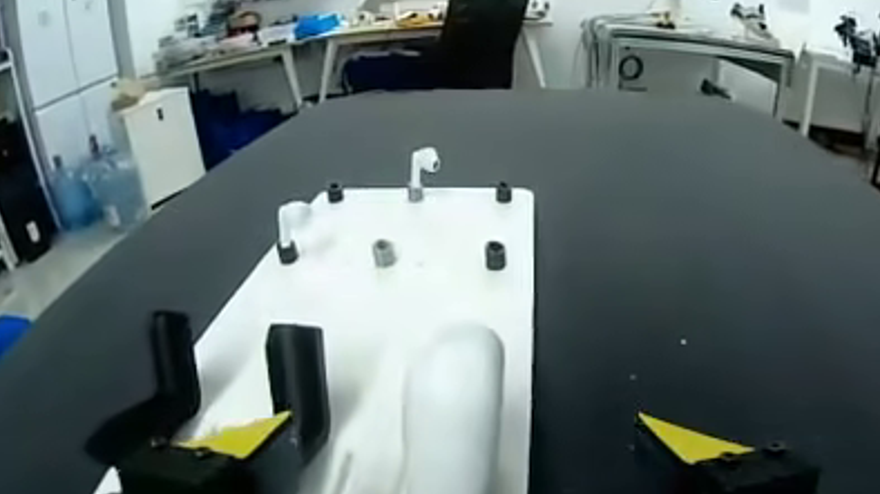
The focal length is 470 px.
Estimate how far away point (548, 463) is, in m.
0.15
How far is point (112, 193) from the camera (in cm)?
199.2
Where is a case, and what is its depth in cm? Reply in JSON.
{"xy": [454, 425], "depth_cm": 10.1}
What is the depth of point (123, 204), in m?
2.05
